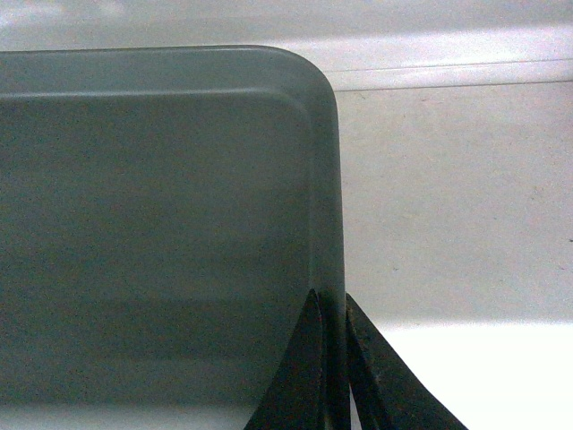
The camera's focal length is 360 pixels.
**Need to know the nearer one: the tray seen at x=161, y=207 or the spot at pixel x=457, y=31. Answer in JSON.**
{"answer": "tray seen at x=161, y=207"}

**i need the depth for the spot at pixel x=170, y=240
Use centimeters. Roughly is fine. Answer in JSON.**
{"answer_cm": 12}

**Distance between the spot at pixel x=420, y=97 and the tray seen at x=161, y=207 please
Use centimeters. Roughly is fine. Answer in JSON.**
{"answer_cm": 26}

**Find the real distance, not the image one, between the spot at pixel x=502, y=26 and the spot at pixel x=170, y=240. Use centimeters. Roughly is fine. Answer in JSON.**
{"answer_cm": 30}

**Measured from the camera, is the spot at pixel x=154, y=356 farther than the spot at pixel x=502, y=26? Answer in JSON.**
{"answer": false}

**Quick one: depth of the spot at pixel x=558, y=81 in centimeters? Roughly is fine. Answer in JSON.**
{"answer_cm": 30}

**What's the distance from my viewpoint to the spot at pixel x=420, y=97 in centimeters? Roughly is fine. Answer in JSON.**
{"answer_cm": 31}

